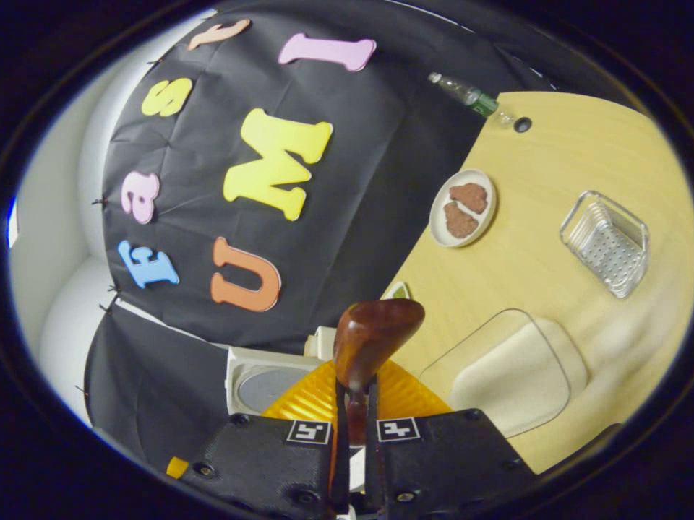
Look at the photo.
camera range gap the surface at column 222, row 133 over the surface at column 509, row 279 - 268 mm
the surface at column 427, row 214/the surface at column 334, row 313 closer to camera - the surface at column 427, row 214
camera-to-surface at column 520, row 378 distance - 211 mm
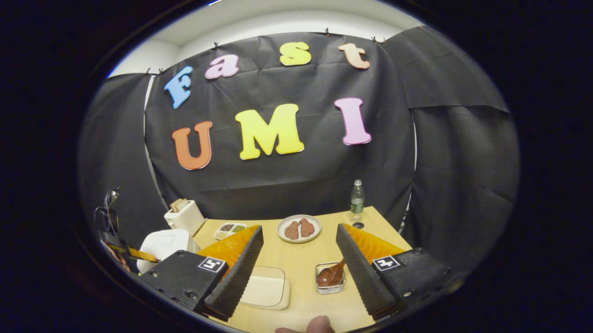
camera-to-surface at column 238, row 86 distance - 701 mm
